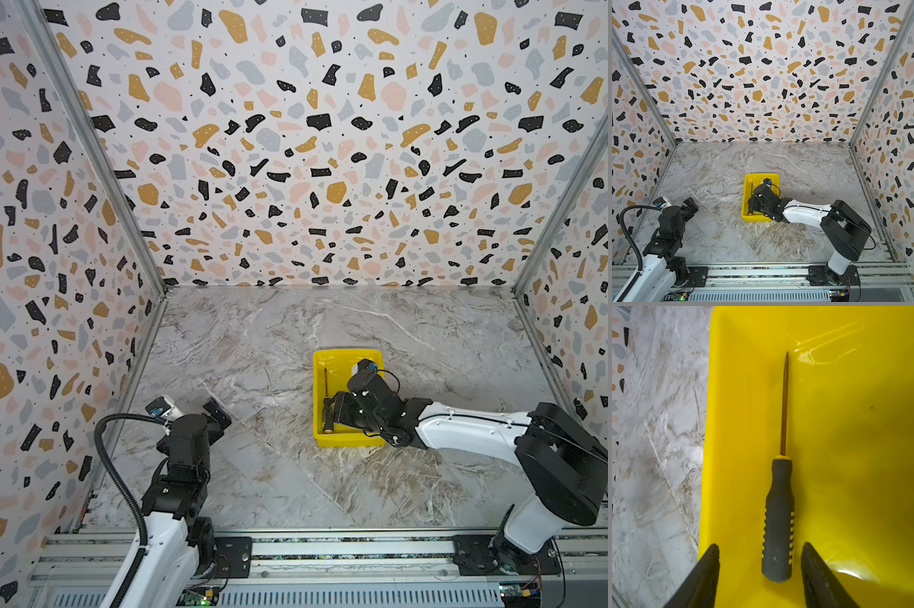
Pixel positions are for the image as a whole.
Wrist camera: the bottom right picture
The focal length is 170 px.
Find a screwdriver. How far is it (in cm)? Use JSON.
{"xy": [778, 515], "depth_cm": 12.9}
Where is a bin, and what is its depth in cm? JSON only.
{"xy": [888, 437], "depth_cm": 11.9}
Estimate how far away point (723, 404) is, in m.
0.126
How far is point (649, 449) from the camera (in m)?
0.337
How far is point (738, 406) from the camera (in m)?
0.137
